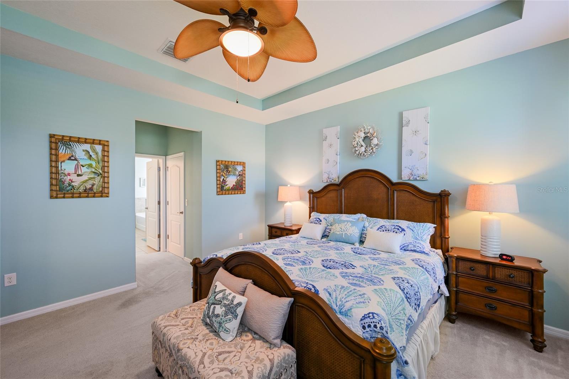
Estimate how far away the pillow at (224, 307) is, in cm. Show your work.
Endpoints: (235, 293), (221, 338)
Physical size ≈ 34.3 cm
Size in pixels = √((235 − 221)² + (338 − 293)²) = 47 px
Focal length ≈ 220 px
Distance = focal length × physical size / size in pixels = 220 × 34.3 / 47 = 160.6 cm
